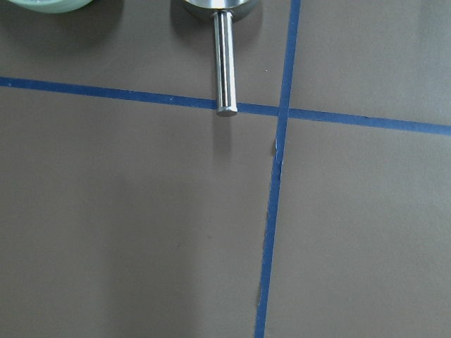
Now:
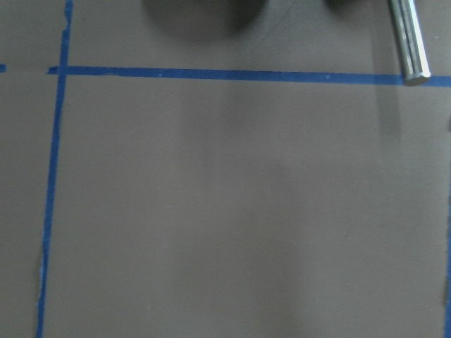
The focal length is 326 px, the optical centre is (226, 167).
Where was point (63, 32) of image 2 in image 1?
out of view
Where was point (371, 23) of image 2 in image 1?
[211, 53]
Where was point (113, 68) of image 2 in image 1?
out of view
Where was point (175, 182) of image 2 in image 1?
[21, 192]
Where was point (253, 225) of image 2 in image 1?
[95, 235]
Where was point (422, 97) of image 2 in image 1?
[250, 124]
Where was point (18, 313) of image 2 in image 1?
out of view
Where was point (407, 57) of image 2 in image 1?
[219, 91]
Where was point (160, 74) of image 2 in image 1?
[9, 83]
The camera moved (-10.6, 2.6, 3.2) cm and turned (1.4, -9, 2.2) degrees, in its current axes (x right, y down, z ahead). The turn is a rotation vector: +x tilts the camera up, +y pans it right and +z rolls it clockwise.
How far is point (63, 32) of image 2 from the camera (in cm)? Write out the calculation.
In image 1: out of view, so can't triangulate
Depth ≈ 36.4 cm
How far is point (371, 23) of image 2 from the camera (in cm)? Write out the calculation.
In image 1: (211, 53)
Lens distortion: small
With the camera's turn undone = (211, 53) rotated by (-1.4, 9, -2.2) degrees = (258, 61)
Disparity in x = 258 - 371 = -113 px
Pixels from centre = 258 - 226 = 32 px
Depth = (focal length × move right - pixels from centre × move ahead) / disparity = (326 × (-10.6) - 32 × 3.2) / (-113) = (-3455.6 - 102.4) / (-113) = -3558 / (-113) = 31.5 cm
